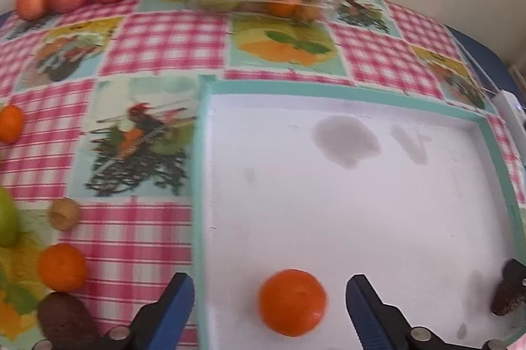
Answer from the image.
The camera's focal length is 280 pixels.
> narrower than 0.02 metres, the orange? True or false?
false
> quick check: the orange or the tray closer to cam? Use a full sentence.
Of the orange and the tray, the lower depth value goes to the orange.
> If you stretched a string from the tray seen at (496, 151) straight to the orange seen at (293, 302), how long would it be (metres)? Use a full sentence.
A straight line from the tray to the orange would be 0.264 metres long.
